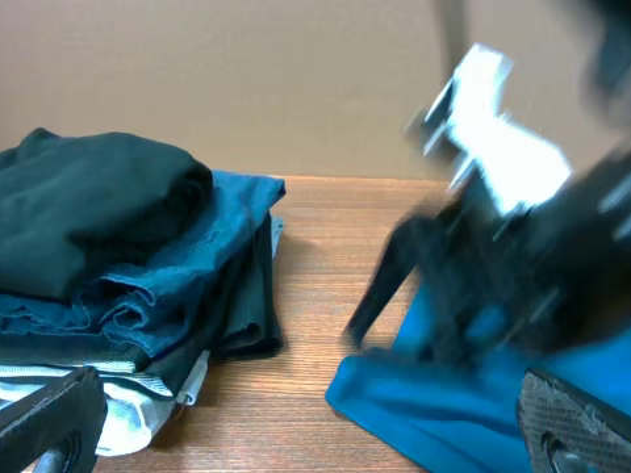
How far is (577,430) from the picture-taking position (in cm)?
7.4

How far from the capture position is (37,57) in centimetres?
53.8

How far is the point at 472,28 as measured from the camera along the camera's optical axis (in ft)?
1.67

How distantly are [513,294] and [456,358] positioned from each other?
31mm

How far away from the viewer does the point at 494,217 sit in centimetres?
17.2

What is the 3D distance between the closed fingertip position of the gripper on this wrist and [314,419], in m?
0.20

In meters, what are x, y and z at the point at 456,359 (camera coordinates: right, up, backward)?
(0.053, -0.046, -0.159)

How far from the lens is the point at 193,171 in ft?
1.11

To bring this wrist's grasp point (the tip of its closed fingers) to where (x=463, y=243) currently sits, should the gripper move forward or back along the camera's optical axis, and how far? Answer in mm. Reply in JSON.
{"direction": "forward", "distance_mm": 77}

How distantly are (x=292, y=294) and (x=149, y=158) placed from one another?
6.57 inches

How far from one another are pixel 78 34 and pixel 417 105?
1.436 ft

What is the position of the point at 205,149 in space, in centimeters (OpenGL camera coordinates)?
(-15.6, 12.4, -60.6)

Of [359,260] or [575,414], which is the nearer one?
[575,414]

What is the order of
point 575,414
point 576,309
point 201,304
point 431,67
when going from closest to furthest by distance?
point 575,414, point 576,309, point 201,304, point 431,67

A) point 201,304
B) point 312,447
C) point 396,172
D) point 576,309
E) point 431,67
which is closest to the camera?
point 576,309

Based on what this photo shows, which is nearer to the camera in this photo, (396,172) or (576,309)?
(576,309)

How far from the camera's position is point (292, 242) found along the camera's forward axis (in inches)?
18.26

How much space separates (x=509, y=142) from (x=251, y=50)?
0.42m

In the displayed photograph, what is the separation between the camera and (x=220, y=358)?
32.0 centimetres

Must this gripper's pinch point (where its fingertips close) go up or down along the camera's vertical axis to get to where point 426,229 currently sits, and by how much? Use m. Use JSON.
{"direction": "up", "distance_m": 0.037}

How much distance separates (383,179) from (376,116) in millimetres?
92

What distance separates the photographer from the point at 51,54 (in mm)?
537

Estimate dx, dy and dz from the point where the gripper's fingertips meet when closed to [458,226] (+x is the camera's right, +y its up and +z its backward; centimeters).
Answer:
(6.0, 3.8, -8.0)

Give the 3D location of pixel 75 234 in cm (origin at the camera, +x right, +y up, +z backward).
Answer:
(-14.1, 0.1, -24.9)

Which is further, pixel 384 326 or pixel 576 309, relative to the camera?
pixel 384 326

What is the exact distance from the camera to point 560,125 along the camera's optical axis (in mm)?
574

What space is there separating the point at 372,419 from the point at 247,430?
0.08m
